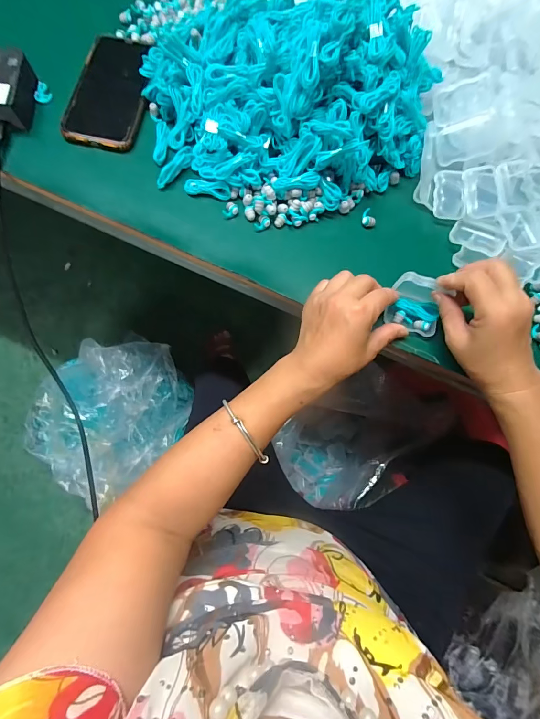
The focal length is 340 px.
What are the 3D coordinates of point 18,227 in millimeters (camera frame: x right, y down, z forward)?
(-824, -435, 1127)

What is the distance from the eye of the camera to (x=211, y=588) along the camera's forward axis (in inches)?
10.80

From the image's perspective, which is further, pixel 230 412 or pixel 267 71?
pixel 267 71

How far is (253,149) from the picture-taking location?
36.3cm

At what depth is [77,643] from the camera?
0.593 feet

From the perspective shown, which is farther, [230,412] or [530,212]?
[530,212]

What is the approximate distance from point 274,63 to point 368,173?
0.14 m

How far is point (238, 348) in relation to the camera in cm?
106.1

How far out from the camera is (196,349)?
51.23 inches

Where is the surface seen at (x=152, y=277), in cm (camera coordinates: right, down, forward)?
(-39.2, -27.4, 114.6)

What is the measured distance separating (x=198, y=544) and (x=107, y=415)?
1.409ft

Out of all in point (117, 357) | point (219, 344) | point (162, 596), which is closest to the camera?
point (162, 596)

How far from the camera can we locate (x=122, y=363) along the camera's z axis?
2.292ft

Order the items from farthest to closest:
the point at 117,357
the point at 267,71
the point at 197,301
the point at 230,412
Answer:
the point at 197,301
the point at 117,357
the point at 267,71
the point at 230,412

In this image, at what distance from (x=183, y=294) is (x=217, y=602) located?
3.635 ft

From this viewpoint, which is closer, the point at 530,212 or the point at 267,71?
the point at 267,71

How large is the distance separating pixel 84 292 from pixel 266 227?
91.7cm

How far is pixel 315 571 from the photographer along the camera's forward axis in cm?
32.9

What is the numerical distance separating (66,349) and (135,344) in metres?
0.48

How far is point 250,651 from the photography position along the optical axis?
8.44 inches

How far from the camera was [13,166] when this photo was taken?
0.38 meters

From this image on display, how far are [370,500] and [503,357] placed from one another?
0.38m

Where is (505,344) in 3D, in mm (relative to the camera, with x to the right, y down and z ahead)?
(200, -13, 292)
